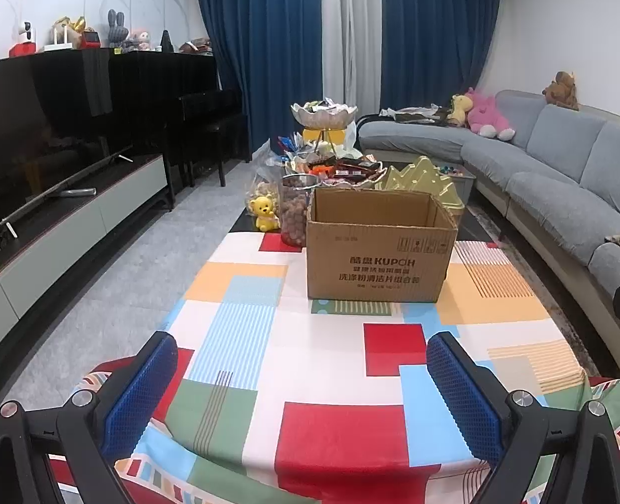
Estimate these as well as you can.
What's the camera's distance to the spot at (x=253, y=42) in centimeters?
~234.8cm

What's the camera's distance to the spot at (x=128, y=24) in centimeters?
~149.9cm

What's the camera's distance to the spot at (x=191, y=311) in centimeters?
~49.9cm

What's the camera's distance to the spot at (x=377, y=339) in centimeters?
~44.7cm

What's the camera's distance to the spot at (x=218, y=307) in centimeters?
~50.9cm

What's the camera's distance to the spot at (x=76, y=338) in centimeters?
~90.9cm

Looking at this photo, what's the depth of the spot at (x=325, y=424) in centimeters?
~32.7cm

